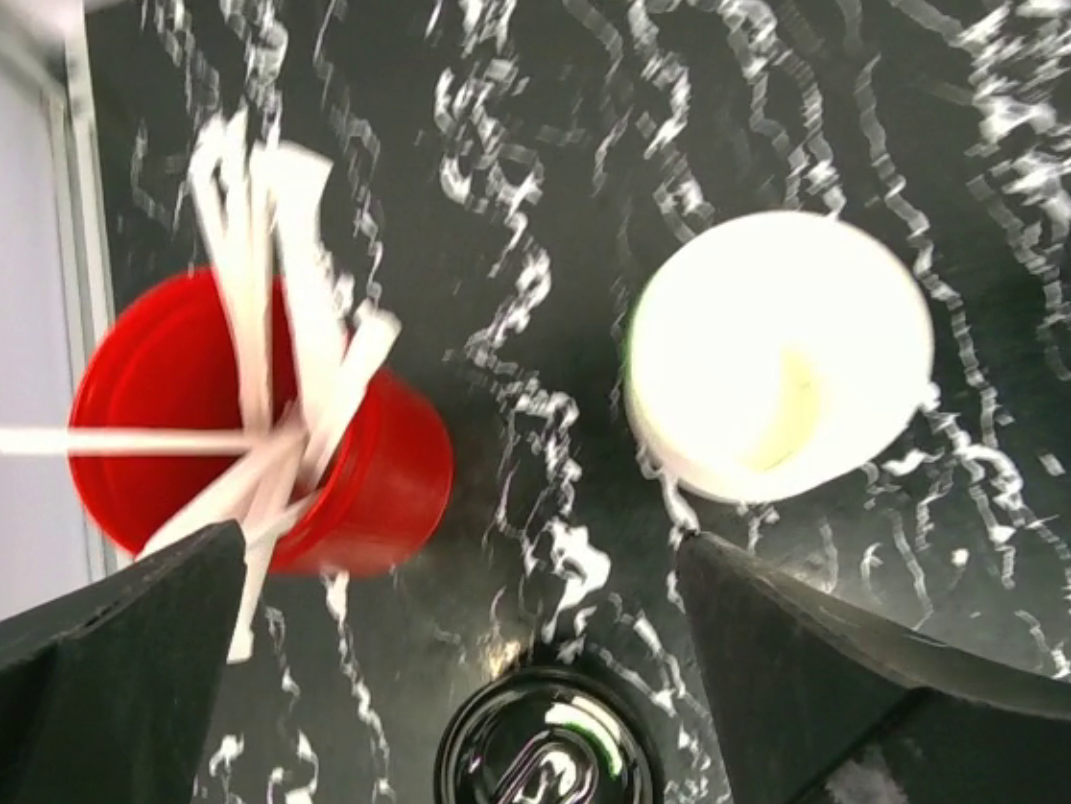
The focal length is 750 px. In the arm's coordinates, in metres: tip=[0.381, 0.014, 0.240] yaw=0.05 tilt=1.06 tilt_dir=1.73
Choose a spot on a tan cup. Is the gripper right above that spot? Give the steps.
Tan cup: at (780, 357)
Going straight down, the gripper lands at: (551, 572)
Offset right in the picture ≈ 0.082 m
Offset up in the picture ≈ 0.064 m
Picture right, in the arm's axes = (cos(yaw), sin(yaw)) = (cos(0.05), sin(0.05)) = (0.999, 0.050)
Picture up, in the arm's axes = (-sin(yaw), cos(yaw)) = (-0.050, 0.999)
Move = offset right × picture right + offset up × picture up = 0.082 × (0.999, 0.050) + 0.064 × (-0.050, 0.999) = (0.079, 0.068) m
Target = tip + move = (0.381, 0.014) + (0.079, 0.068) = (0.460, 0.082) m
Distance to move = √(0.079² + 0.068²) = 0.104 m
Lined up (within 0.02 m)? 0.104 ≥ 0.02, so no
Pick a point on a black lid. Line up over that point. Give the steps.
Black lid: at (549, 791)
Going straight down, the gripper lands at: (551, 572)
Offset right in the picture ≈ 0.004 m
Offset up in the picture ≈ -0.088 m
Picture right, in the arm's axes = (cos(yaw), sin(yaw)) = (cos(0.05), sin(0.05)) = (0.999, 0.050)
Picture up, in the arm's axes = (-sin(yaw), cos(yaw)) = (-0.050, 0.999)
Move = offset right × picture right + offset up × picture up = 0.004 × (0.999, 0.050) + (-0.088) × (-0.050, 0.999) = (0.008, -0.088) m
Target = tip + move = (0.381, 0.014) + (0.008, -0.088) = (0.389, -0.074) m
Distance to move = √(0.008² + (-0.088)²) = 0.088 m
Lined up already (within 0.02 m)? 0.088 ≥ 0.02, so no
